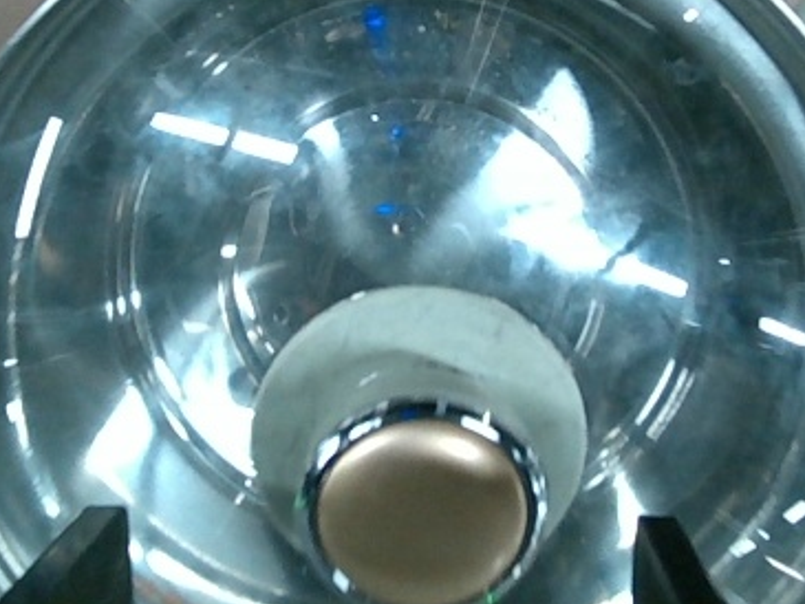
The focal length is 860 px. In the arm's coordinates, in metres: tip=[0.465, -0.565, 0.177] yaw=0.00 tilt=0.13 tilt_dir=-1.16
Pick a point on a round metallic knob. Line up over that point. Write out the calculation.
Round metallic knob: at (422, 519)
Where the gripper would land: (383, 559)
Error right in the picture: about 0.008 m
Error up in the picture: about 0.017 m
Picture right, in the arm's axes = (cos(yaw), sin(yaw)) = (cos(0.00), sin(0.00)) = (1.000, 0.000)
Picture up, in the arm's axes = (-sin(yaw), cos(yaw)) = (0.000, 1.000)
Move = error right * picture right + error up * picture up = 0.008 * (1.000, 0.000) + 0.017 * (0.000, 1.000) = (0.008, 0.017) m
Goal = tip + move = (0.465, -0.565) + (0.008, 0.017) = (0.473, -0.548) m
Length of the move = sqrt(0.008^2 + 0.017^2) = 0.019 m
Already lined up (within 0.02 m)? 0.019 < 0.02, so yes
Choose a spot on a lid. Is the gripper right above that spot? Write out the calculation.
Lid: at (353, 73)
Where the gripper would land: (383, 559)
Error right in the picture: about -0.006 m
Error up in the picture: about 0.090 m
Picture right, in the arm's axes = (cos(yaw), sin(yaw)) = (cos(0.00), sin(0.00)) = (1.000, 0.000)
Picture up, in the arm's axes = (-sin(yaw), cos(yaw)) = (0.000, 1.000)
Move = error right * picture right + error up * picture up = -0.006 * (1.000, 0.000) + 0.090 * (0.000, 1.000) = (-0.006, 0.090) m
Goal = tip + move = (0.465, -0.565) + (-0.006, 0.090) = (0.459, -0.475) m
Length of the move = sqrt((-0.006)^2 + 0.090^2) = 0.090 m
Lined up (within 0.02 m)? 0.090 >= 0.02, so no
